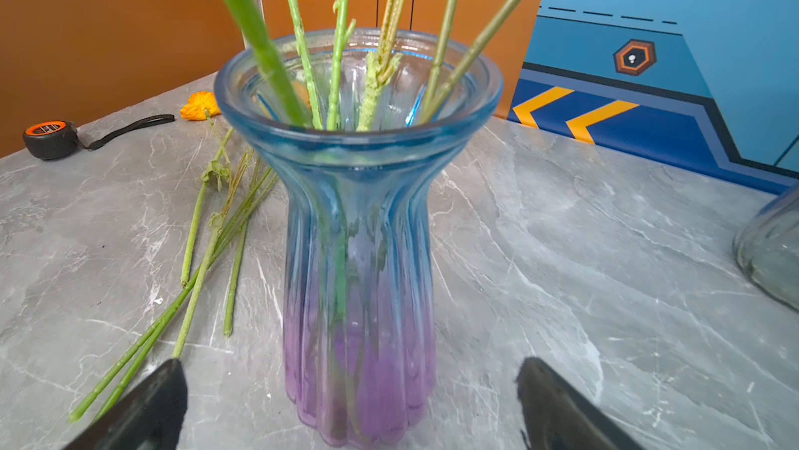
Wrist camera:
Pointing the fingers straight at the yellow rose stem @ (341,33) calls for a shift of 2 millimeters left and 75 millimeters up.
The forward distance from the fingertips along the gripper's axis to the vase @ (358,313) is 48 millimeters.
To line the gripper up with the vase @ (358,313), it needs to move 5 millimeters right.
Looking through the camera, the yellow rose stem @ (341,33) is about 150 millimeters away.
